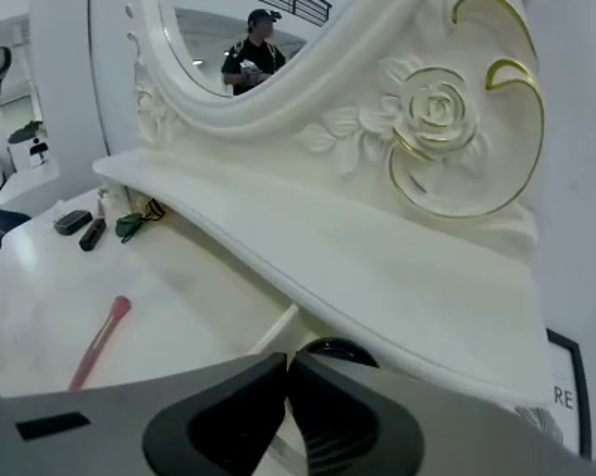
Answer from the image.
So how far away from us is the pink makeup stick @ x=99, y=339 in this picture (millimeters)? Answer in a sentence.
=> From where the picture was taken, the pink makeup stick @ x=99, y=339 is about 169 millimetres away.
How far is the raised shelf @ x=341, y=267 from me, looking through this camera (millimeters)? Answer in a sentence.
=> As far as I can tell, the raised shelf @ x=341, y=267 is 149 millimetres from the camera.
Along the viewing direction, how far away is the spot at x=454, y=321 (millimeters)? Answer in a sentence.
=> Looking through the camera, the spot at x=454, y=321 is about 111 millimetres away.
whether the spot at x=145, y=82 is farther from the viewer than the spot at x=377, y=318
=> Yes
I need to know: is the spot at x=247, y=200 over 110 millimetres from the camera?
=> Yes
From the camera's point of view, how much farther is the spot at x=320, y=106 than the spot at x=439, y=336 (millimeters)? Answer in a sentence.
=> The difference in camera distance, the spot at x=320, y=106 minus the spot at x=439, y=336, is 93 millimetres.
